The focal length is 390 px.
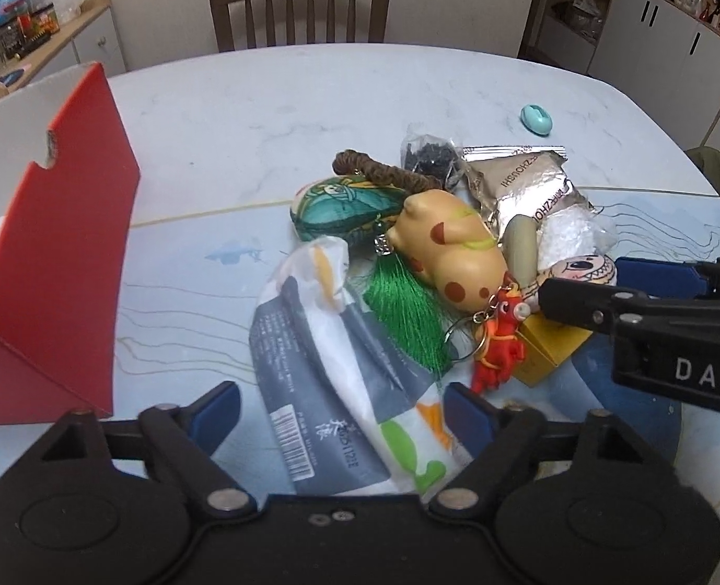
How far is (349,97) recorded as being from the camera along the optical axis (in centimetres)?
35.0

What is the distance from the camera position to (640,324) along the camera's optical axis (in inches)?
3.74

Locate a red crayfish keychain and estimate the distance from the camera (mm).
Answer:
(499, 348), 178 mm

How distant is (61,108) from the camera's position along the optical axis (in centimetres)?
14.9

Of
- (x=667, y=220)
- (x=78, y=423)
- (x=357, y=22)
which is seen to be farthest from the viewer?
(x=357, y=22)

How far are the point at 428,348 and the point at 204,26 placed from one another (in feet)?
3.648

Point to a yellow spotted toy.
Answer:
(447, 254)

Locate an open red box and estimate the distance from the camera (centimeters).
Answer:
[55, 254], 14.1 centimeters

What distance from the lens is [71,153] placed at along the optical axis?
0.523ft

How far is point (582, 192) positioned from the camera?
0.300 meters

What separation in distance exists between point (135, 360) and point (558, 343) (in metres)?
0.226

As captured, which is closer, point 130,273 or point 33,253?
point 33,253

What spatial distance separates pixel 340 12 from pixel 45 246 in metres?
1.016

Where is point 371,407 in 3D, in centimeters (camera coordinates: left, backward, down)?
(-0.4, -13.6, 4.1)

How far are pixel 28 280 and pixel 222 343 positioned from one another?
0.357 ft

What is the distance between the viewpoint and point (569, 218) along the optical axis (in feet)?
0.731

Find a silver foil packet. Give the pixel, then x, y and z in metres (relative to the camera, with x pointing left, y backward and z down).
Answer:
(525,186), at (-0.117, -0.249, -0.074)

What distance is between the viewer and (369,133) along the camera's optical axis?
1.035 ft

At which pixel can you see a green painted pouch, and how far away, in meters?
(343, 207), 0.194 meters

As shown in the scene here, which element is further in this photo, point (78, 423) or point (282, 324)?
point (282, 324)

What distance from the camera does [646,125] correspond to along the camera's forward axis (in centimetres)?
42.2

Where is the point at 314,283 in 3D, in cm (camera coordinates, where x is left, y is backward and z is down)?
(1.8, -15.3, -0.4)
